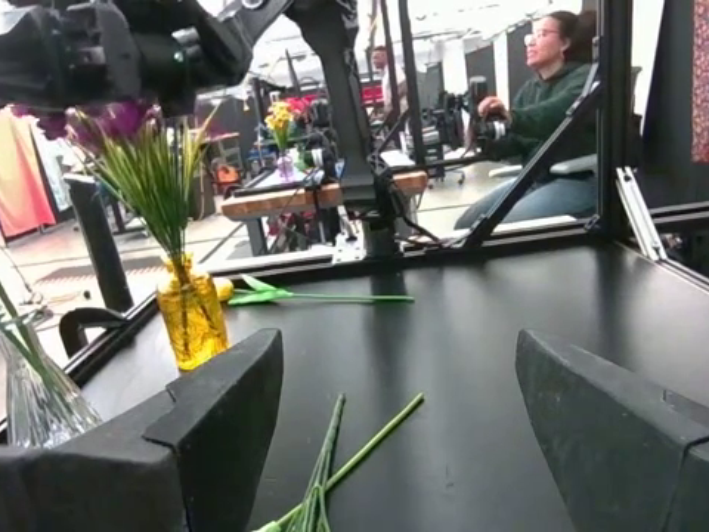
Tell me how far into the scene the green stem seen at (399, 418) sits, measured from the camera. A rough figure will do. 40 cm
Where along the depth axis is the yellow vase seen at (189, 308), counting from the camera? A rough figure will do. 51 cm
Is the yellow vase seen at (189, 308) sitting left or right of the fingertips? Left
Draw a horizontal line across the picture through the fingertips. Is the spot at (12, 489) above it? No
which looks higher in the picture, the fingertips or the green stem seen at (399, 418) The fingertips
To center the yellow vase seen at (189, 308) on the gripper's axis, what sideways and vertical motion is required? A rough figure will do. 20 cm left and 16 cm down
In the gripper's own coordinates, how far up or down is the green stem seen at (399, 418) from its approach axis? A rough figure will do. 20 cm down
